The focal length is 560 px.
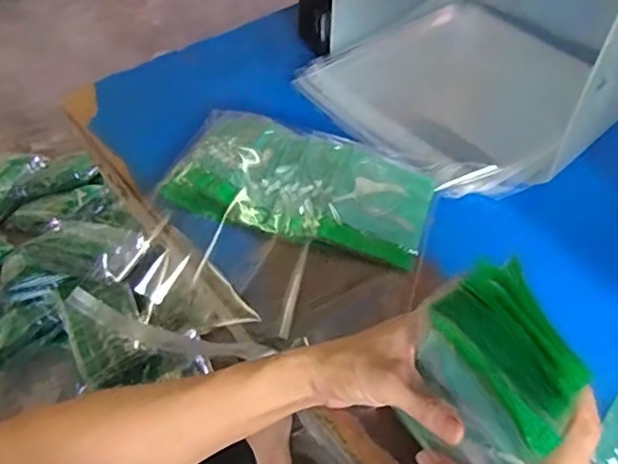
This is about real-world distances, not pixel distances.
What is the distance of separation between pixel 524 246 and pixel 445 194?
100mm

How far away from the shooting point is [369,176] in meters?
0.63

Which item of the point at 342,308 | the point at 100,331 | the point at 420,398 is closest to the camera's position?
the point at 420,398

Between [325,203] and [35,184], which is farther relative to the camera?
[35,184]

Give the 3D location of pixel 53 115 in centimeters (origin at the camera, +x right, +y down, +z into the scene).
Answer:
(-85.6, -39.2, 185.8)

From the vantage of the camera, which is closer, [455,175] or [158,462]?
[158,462]

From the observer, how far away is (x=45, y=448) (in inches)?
15.98

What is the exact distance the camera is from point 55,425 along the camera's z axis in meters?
0.42

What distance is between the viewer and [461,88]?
995mm

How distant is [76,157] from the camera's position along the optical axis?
159.5 centimetres

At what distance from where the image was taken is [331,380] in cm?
43.2

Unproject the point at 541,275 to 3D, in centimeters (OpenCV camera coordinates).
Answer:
(23.5, 4.2, 57.8)

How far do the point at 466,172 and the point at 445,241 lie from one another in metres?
0.10

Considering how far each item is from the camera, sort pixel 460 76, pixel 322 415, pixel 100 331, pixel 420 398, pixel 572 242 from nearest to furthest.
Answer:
pixel 420 398 → pixel 322 415 → pixel 572 242 → pixel 460 76 → pixel 100 331

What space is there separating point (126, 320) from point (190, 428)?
5.97 inches

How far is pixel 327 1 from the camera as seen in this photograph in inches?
30.69

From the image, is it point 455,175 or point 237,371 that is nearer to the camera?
point 237,371

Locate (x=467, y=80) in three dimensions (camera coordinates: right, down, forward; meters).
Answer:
(0.281, -0.270, 0.984)

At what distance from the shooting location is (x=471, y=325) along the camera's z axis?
38.4cm

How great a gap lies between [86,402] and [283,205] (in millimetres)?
274

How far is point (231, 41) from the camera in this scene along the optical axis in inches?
33.29

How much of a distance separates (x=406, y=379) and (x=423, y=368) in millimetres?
22

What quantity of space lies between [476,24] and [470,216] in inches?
17.94
